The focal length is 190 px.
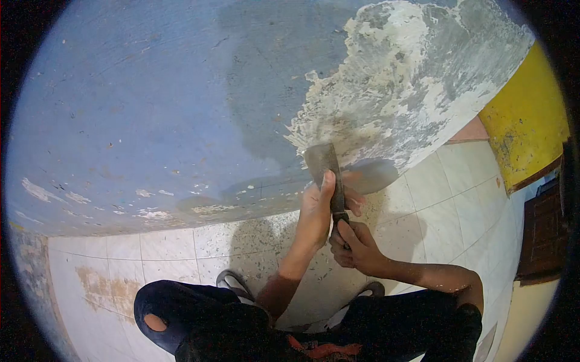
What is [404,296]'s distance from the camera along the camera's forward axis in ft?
1.72

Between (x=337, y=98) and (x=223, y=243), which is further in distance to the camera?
(x=223, y=243)

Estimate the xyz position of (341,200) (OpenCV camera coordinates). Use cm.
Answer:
(7.4, 2.4, 26.9)

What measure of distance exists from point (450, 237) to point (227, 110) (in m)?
1.01

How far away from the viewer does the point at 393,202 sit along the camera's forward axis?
69.1 centimetres

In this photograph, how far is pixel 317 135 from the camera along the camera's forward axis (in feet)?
0.77

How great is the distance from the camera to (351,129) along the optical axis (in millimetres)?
233

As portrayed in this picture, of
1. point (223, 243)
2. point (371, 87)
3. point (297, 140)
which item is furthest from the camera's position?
point (223, 243)

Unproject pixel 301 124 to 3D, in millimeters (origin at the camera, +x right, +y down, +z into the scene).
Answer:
(12, -69, 207)

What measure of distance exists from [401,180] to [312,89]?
0.73m

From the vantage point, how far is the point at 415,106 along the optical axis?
0.625ft

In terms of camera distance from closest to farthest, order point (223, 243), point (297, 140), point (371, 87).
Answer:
point (371, 87), point (297, 140), point (223, 243)

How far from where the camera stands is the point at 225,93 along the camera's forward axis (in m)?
0.14

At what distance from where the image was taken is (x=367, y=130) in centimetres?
24.1

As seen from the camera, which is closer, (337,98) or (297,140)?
(337,98)

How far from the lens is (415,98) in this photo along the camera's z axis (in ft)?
0.57

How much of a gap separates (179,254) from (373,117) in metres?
0.76

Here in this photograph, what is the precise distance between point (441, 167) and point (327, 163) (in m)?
0.93

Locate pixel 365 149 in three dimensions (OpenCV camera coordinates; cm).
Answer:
(12.9, -6.1, 29.9)

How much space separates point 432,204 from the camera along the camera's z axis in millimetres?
694

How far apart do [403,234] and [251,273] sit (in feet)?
2.01

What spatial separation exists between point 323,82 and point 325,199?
0.16m
